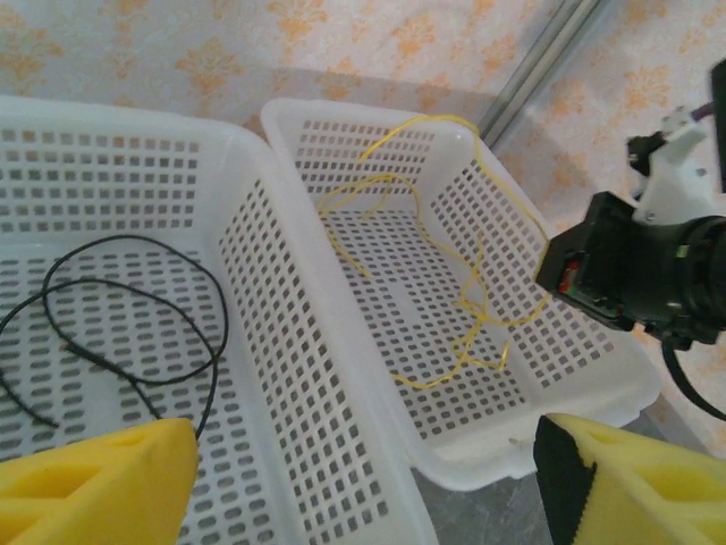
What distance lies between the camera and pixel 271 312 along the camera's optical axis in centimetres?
31.7

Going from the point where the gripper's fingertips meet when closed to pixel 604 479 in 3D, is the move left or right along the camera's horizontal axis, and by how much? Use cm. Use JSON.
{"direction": "right", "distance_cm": 3.7}

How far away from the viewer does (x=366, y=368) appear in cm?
25.9

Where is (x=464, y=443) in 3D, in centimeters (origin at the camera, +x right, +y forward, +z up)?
(8.4, 35.0, -13.3)

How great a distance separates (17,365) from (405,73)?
1.522ft

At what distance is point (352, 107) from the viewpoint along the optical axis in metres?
0.44

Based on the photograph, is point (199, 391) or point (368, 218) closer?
point (199, 391)

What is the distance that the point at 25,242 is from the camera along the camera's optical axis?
32.5 cm

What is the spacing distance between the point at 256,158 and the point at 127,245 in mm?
129

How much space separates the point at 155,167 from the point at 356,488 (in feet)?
0.88

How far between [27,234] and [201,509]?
232mm

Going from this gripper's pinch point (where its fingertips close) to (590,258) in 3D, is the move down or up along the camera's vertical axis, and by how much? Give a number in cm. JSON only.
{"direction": "up", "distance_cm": 4.4}

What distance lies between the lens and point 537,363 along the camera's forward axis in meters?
0.44

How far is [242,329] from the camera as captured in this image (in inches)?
13.57

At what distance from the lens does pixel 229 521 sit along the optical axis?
27.1 cm

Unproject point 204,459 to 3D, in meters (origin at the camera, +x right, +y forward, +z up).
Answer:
(-0.099, 0.287, -0.120)

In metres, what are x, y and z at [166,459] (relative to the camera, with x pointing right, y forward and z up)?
(-0.036, 0.082, -0.034)

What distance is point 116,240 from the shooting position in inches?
14.12

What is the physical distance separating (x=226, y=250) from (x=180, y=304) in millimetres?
57

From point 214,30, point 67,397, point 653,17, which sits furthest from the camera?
point 653,17

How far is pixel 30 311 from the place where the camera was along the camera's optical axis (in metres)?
0.30

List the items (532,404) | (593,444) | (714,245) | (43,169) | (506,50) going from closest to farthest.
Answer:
(593,444) < (714,245) < (43,169) < (532,404) < (506,50)

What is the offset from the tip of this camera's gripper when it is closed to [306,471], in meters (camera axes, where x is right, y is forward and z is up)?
(-0.033, 0.184, -0.089)

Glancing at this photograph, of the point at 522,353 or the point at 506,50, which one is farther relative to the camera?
the point at 506,50

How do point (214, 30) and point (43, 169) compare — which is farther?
point (214, 30)

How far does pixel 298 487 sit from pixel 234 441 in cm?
5.5

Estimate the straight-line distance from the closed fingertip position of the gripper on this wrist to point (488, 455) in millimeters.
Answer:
197
